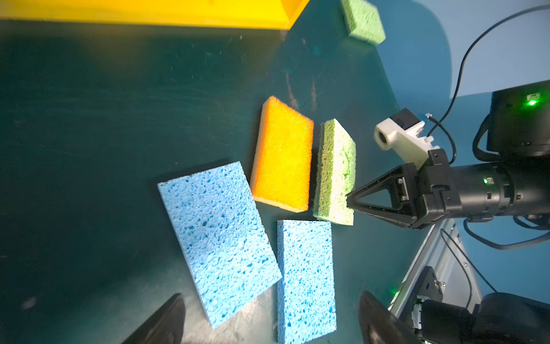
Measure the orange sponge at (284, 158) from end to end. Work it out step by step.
Real span: about 11.3 cm
Opposite edges: (277, 206), (293, 109)
Apparent span = sqrt((293 - 277)^2 + (206 - 109)^2) = 98 px
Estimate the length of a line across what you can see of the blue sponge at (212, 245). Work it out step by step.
Real span: about 7.4 cm
Opposite edges: (184, 256), (263, 226)
Apparent span = sqrt((263 - 184)^2 + (256 - 226)^2) = 85 px
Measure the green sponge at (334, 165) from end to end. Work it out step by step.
Real span: about 12.6 cm
Opposite edges: (332, 222), (337, 121)
Apparent span = sqrt((337 - 332)^2 + (222 - 121)^2) = 101 px
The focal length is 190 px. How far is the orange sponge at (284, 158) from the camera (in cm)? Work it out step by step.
Distance = focal length * real span / apparent span = 190 * 11.3 / 98 = 21.9 cm
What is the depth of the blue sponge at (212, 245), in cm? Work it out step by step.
Distance = focal length * real span / apparent span = 190 * 7.4 / 85 = 16.5 cm
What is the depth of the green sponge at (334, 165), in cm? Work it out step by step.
Distance = focal length * real span / apparent span = 190 * 12.6 / 101 = 23.7 cm
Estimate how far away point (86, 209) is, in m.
0.141
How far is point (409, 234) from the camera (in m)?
0.383
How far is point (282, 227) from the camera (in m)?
0.213
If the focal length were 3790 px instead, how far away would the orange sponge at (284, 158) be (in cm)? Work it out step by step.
Distance = focal length * real span / apparent span = 3790 * 11.3 / 98 = 437.0 cm
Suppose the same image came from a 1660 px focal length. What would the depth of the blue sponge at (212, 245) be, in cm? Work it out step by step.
Distance = focal length * real span / apparent span = 1660 * 7.4 / 85 = 144.5 cm
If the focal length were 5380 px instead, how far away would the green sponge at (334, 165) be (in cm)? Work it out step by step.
Distance = focal length * real span / apparent span = 5380 * 12.6 / 101 = 671.2 cm
